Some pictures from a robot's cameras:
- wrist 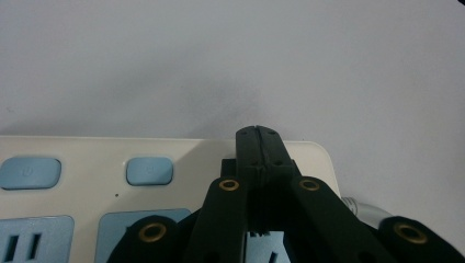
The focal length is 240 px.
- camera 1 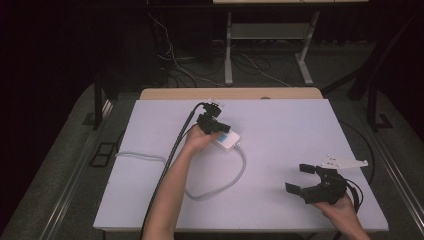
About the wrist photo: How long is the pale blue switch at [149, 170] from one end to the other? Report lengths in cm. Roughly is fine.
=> 2 centimeters
